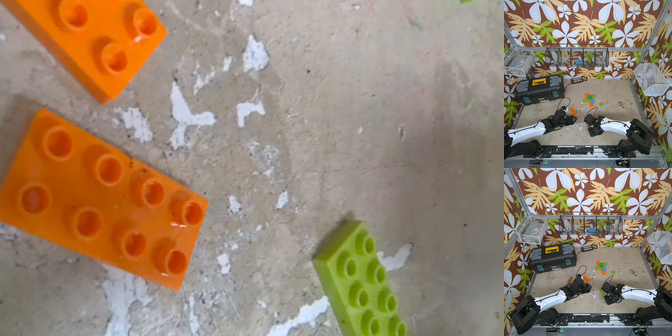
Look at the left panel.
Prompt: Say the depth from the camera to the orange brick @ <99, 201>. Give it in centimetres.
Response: 12.9 cm

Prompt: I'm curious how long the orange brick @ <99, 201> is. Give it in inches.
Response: 2.5 in

